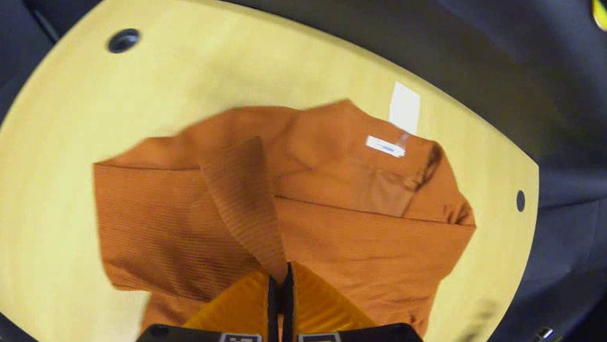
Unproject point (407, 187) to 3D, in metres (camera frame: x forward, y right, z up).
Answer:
(0.316, 0.138, -0.025)

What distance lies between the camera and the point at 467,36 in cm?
19.8

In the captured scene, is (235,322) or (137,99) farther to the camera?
(137,99)

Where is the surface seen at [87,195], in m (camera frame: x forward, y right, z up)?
(0.219, -0.256, -0.036)

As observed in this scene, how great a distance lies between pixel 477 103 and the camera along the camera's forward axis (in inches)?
13.80

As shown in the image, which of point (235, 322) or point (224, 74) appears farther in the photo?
point (224, 74)

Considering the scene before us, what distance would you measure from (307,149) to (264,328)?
0.762 ft

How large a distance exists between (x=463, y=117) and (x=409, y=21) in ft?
0.82

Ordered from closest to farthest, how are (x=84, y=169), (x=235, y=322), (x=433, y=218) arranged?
(x=235, y=322) → (x=84, y=169) → (x=433, y=218)

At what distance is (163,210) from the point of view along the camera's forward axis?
0.24 meters

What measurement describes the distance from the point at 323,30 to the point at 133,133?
0.30m

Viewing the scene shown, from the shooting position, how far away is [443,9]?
0.17 m

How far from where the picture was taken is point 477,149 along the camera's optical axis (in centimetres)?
38.0

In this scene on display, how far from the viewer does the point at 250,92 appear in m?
0.29

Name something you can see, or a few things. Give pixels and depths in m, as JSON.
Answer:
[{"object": "white collar label", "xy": [385, 146], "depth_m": 0.318}, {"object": "orange shirt", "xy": [366, 228], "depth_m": 0.293}]

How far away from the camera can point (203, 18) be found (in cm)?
28.8

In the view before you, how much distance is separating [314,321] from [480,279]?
0.44 metres

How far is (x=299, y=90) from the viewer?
30.6 cm
